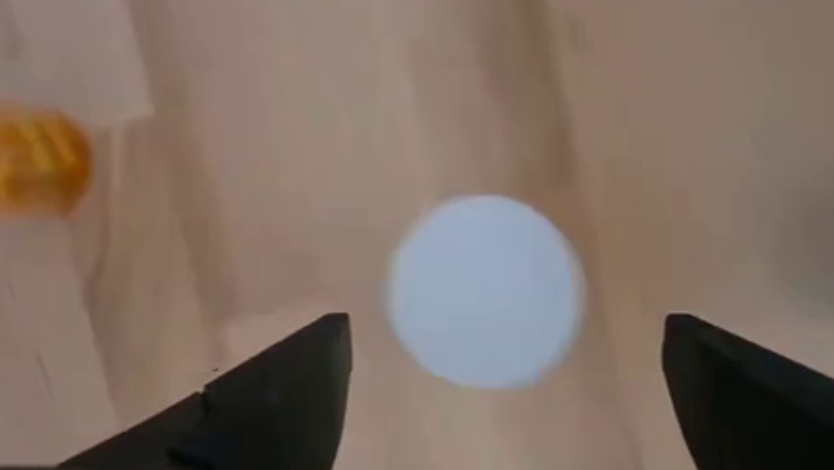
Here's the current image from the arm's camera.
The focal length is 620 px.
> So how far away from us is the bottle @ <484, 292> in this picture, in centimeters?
13.9 cm
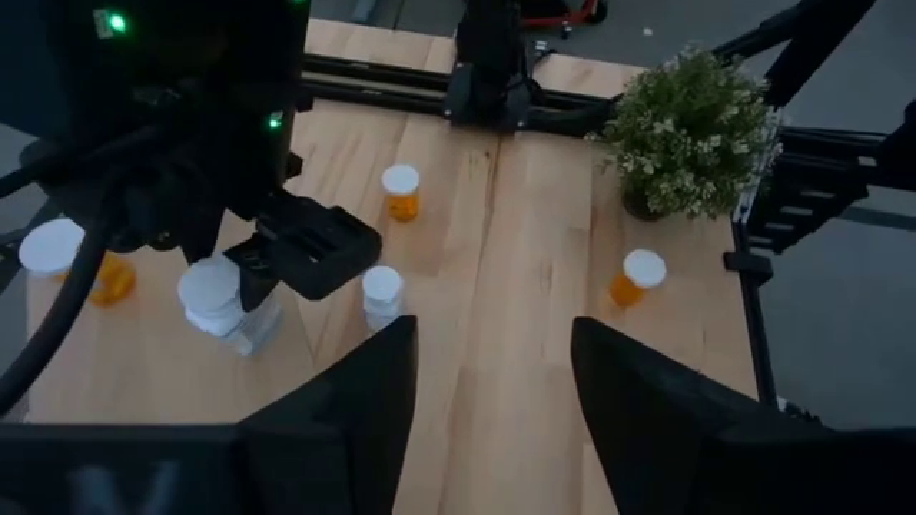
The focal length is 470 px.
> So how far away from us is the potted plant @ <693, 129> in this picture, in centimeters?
48.3 cm
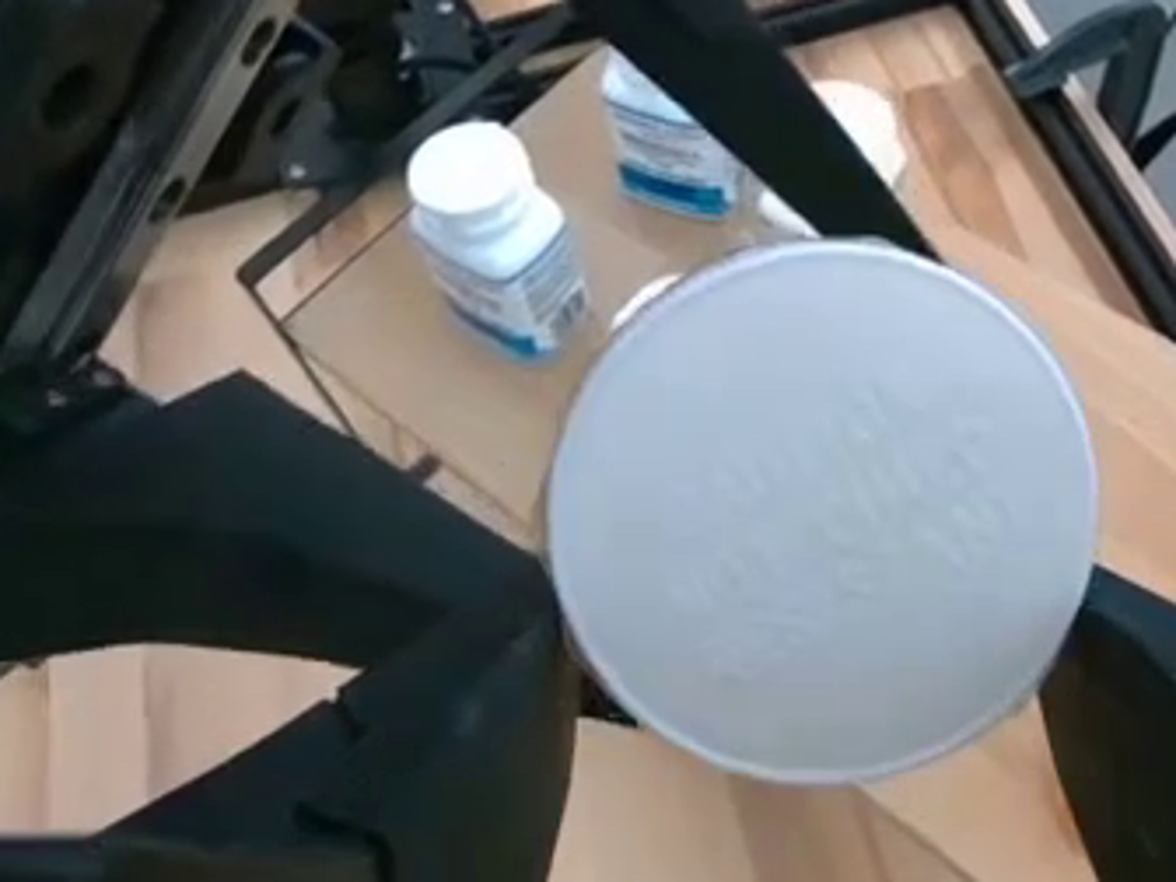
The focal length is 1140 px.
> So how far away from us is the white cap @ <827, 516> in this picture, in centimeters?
9.2 cm
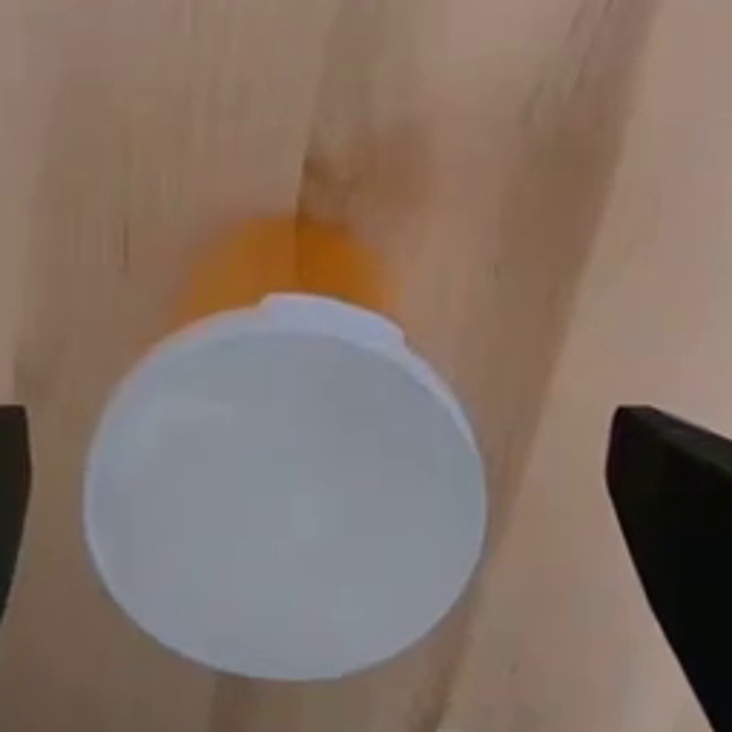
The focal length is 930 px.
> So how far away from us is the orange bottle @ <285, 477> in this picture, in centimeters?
9.9 cm
